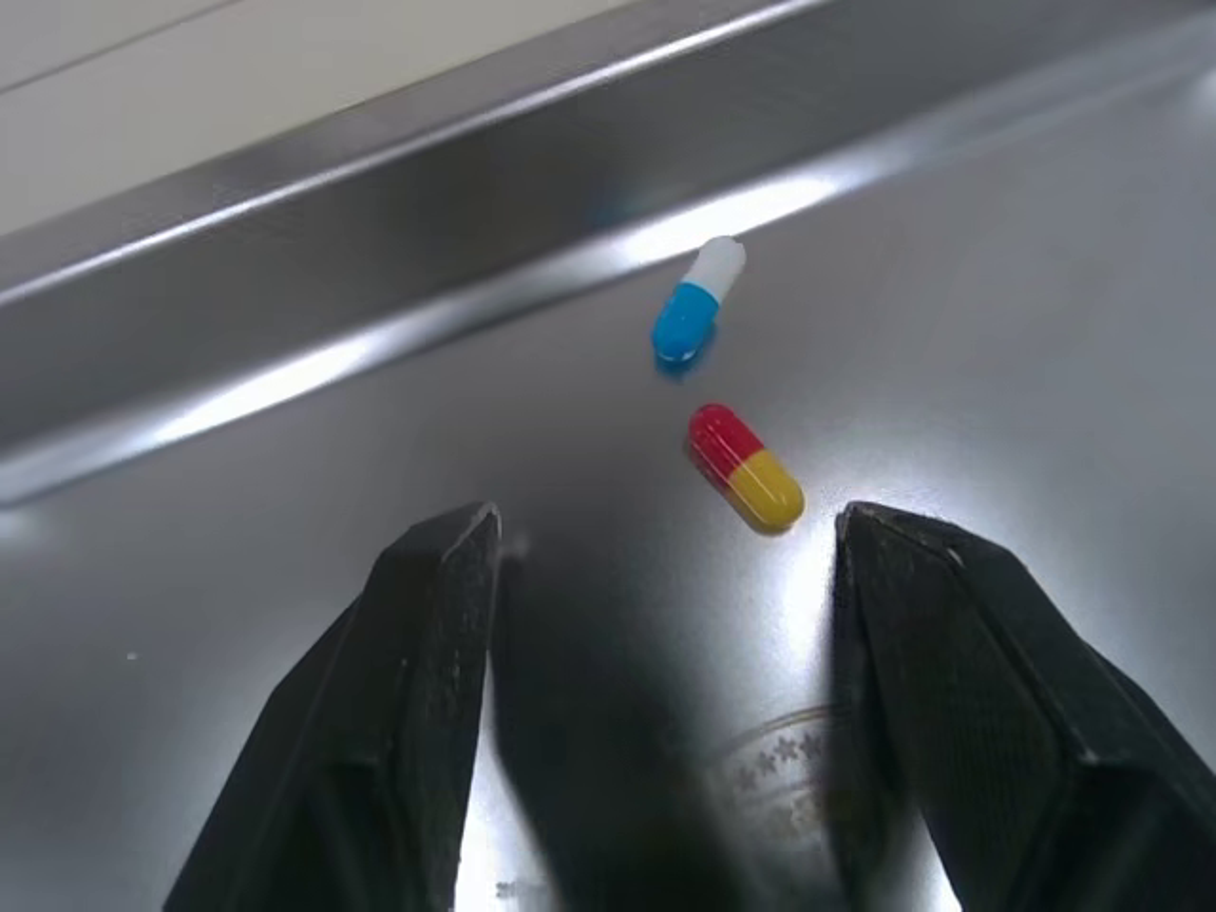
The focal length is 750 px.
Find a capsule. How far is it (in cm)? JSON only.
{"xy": [728, 451], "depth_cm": 10.9}
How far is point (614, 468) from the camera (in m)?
0.112
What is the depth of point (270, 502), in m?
0.117
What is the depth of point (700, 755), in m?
0.097
